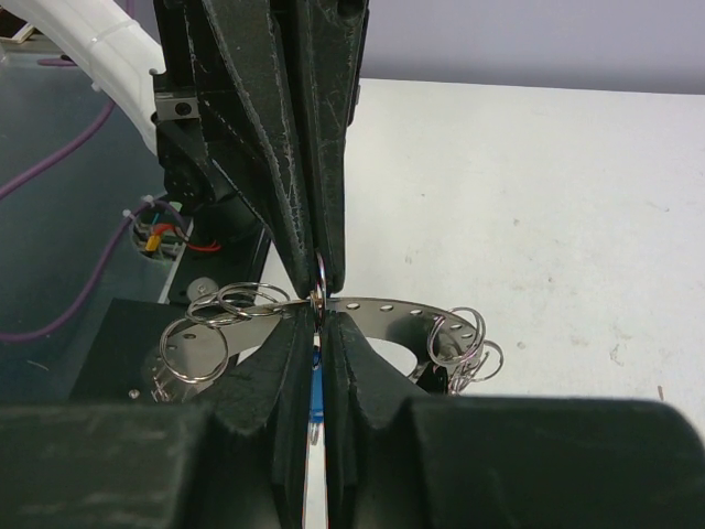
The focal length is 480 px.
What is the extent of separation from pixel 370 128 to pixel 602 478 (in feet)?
1.88

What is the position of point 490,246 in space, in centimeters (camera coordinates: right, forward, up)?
(13.5, 47.5, 1.8)

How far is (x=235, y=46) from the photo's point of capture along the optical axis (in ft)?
0.41

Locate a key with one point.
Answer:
(316, 380)

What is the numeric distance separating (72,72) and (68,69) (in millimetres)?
11

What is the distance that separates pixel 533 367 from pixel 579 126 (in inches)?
12.67

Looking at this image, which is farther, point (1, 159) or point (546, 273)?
point (1, 159)

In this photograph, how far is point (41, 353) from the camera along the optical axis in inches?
16.12

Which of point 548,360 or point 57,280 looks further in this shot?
point 57,280

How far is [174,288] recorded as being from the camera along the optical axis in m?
0.44

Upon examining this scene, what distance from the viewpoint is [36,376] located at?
0.40m

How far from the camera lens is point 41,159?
55.4 centimetres

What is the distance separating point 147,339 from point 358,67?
35.6cm

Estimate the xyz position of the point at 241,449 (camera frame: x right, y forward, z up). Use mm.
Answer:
(-11, 45, -18)

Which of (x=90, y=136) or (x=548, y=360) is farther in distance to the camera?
(x=90, y=136)

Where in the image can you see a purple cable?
[3,193]

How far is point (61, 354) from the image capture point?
409 mm

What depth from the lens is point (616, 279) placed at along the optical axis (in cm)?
45.2

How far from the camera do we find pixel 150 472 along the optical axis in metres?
0.03
